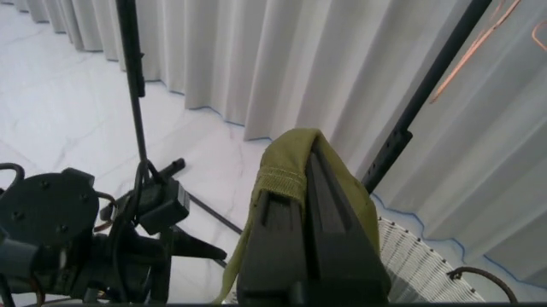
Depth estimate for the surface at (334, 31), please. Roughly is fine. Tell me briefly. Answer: About 1.1 metres.
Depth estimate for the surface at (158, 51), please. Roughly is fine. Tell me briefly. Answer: About 1.6 metres.
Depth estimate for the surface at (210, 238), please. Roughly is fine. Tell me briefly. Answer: About 1.1 metres.
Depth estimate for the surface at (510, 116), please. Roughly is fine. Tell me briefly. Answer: About 0.9 metres.
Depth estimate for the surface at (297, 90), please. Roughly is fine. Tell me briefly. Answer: About 1.3 metres.
